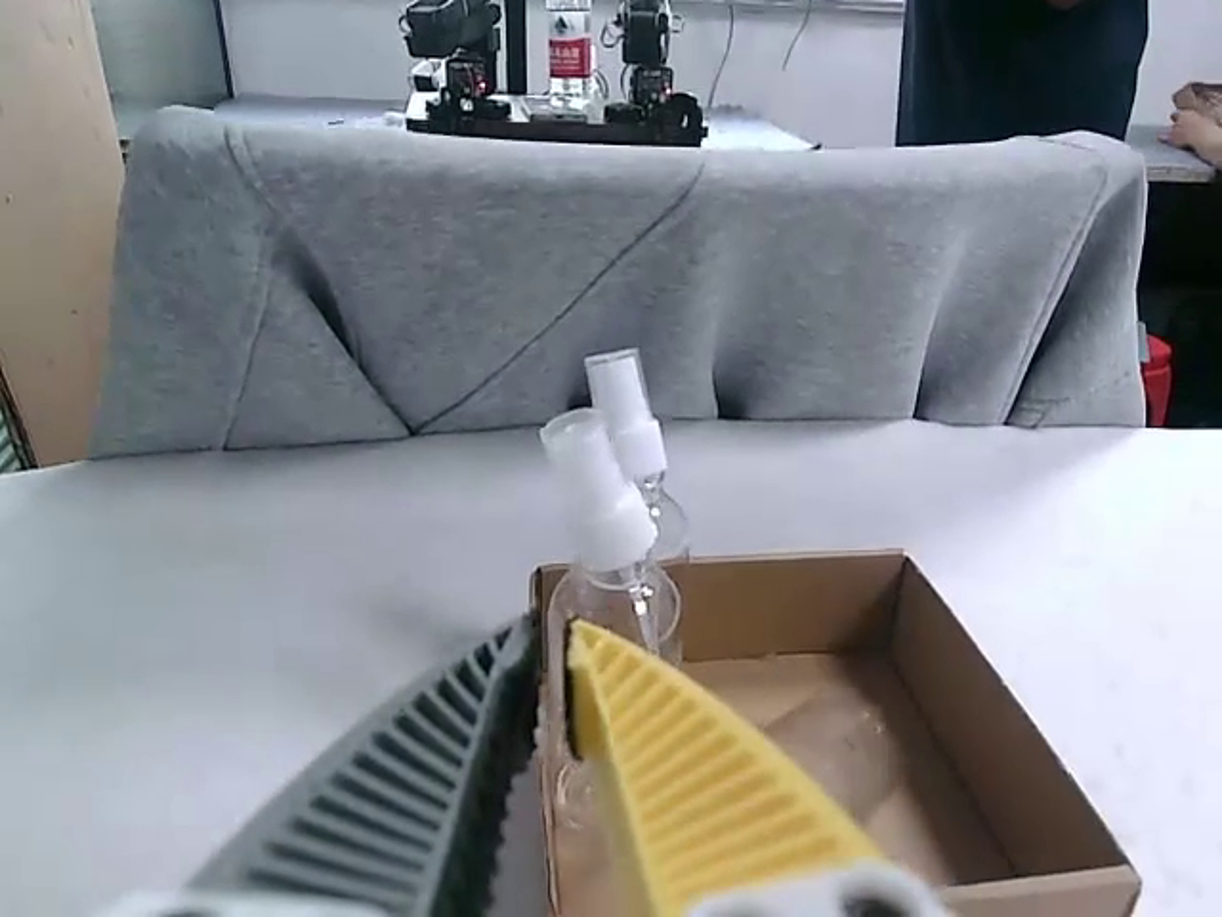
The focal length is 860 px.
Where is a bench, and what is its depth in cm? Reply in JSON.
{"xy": [230, 572], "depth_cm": 40.4}
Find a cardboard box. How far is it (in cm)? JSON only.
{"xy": [993, 767], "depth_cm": 29.3}
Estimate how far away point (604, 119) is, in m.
1.090
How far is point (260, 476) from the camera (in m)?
0.465
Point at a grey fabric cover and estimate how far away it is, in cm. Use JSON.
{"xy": [571, 268], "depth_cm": 37.2}
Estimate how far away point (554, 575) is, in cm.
33.5
